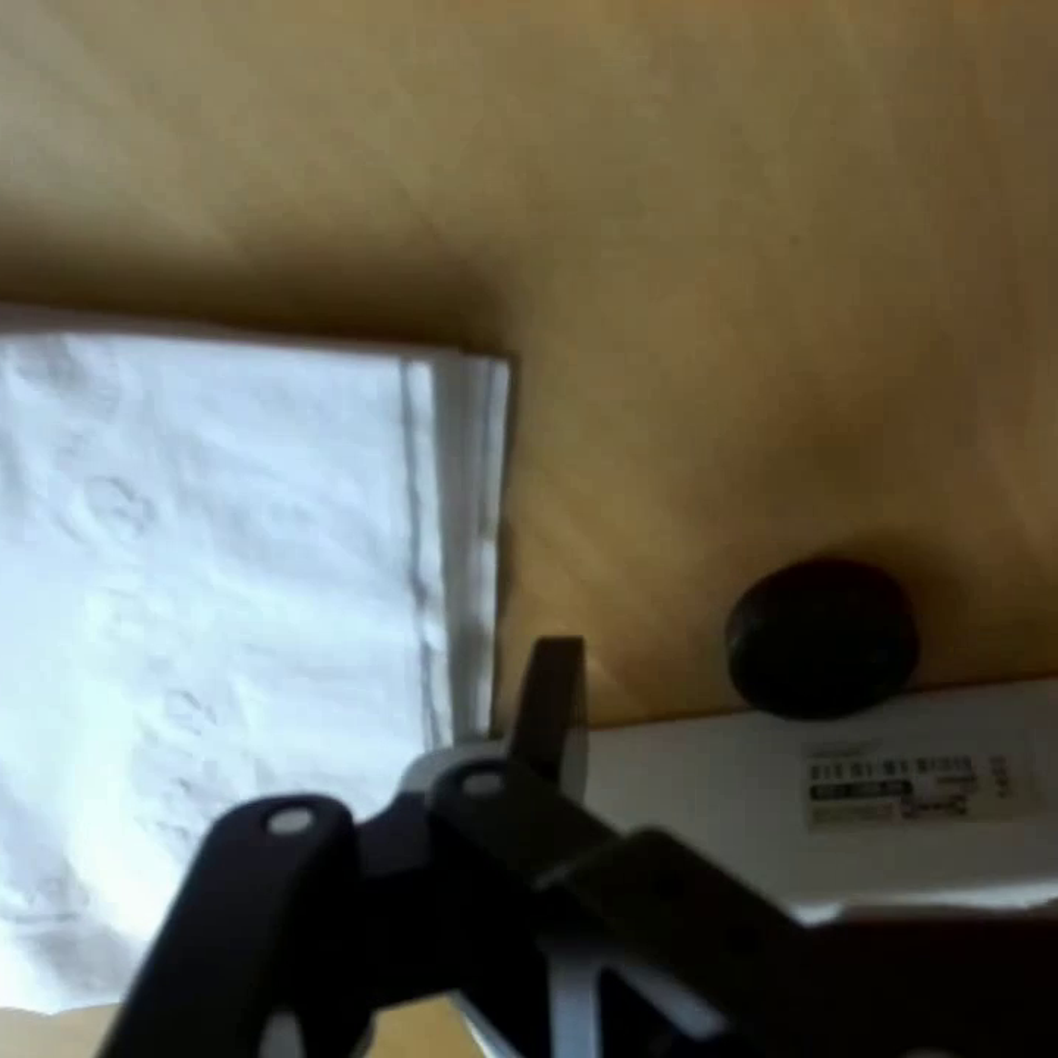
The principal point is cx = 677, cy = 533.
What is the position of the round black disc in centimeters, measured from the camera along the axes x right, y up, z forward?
[2.2, -1.6, 16.6]
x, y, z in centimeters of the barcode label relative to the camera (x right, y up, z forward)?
[3.9, -4.1, 17.5]
